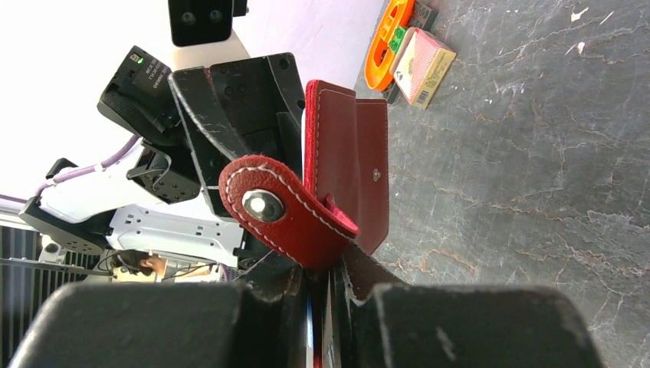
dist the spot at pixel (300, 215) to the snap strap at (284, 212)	4 mm
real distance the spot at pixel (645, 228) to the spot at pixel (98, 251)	596 mm
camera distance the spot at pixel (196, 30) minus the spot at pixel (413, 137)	-160 mm
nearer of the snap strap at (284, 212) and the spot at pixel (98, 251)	the snap strap at (284, 212)
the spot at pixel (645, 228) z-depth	147 mm
